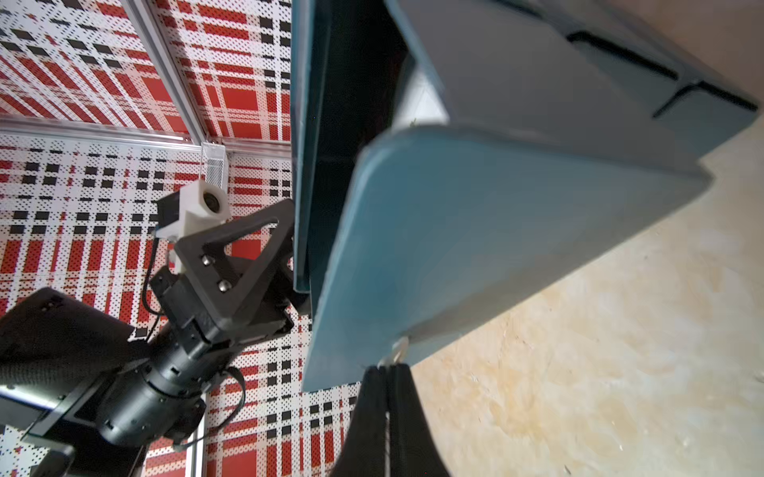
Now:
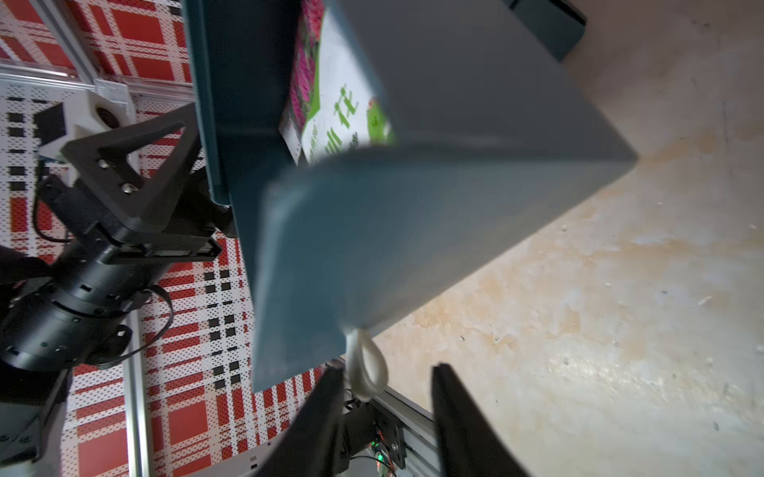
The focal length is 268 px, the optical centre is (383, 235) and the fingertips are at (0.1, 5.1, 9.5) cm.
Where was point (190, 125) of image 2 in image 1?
[283, 218]
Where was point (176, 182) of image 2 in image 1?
[265, 277]
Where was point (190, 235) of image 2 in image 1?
[269, 322]
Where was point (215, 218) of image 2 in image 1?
[292, 297]
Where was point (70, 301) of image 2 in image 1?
[160, 382]
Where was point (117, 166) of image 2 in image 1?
[216, 261]
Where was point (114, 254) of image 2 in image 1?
[203, 351]
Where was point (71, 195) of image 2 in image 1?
[176, 290]
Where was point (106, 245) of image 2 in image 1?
[198, 341]
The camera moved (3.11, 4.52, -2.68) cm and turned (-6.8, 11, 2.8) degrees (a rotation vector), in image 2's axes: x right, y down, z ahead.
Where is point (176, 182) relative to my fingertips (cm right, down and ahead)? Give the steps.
Match in image 1: (265, 277)
Lens distortion: small
With the camera's turn undone = (265, 277) rotated by (6.8, -11, -2.8) degrees = (201, 255)
Shift in y = 255 - 182 = 73 px
Pixels from centre = 255 - 235 = 20 px
Depth = (focal length * move down - pixels from centre * move ahead) / shift = (268 * 4.52 - 20 * (-2.68)) / 73 = (1211.36 - (-53.6)) / 73 = 1264.96 / 73 = 17.3 cm
Right of the camera ~ -13.5 cm
Down from the camera ~ -3.2 cm
Offset = (right, down, depth) - fingertips = (-13.5, -3.2, 17.3) - (0.1, 5.1, 9.5) = (-13.6, -8.3, 7.8) cm
Between the fingers? no
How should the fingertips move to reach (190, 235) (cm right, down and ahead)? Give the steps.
Match in image 1: (269, 322)
Lens distortion: small
With the camera's turn undone = (269, 322) rotated by (6.8, -11, -2.8) degrees = (211, 302)
Shift in y = 302 - 235 = 67 px
Pixels from centre = 302 - 235 = 67 px
Depth = (focal length * move down - pixels from centre * move ahead) / shift = (268 * 4.52 - 67 * (-2.68)) / 67 = (1211.36 - (-179.56)) / 67 = 1390.92 / 67 = 20.8 cm
Right of the camera = (x - centre x) * depth / focal length = (190 - 383) * 20.8 / 268 = -15.0 cm
Down from the camera = (y - centre y) * depth / focal length = (235 - 235) * 20.8 / 268 = 0.0 cm
Offset = (right, down, depth) - fingertips = (-15.0, 0.0, 20.8) - (0.1, 5.1, 9.5) = (-15.1, -5.1, 11.3) cm
Between the fingers? no
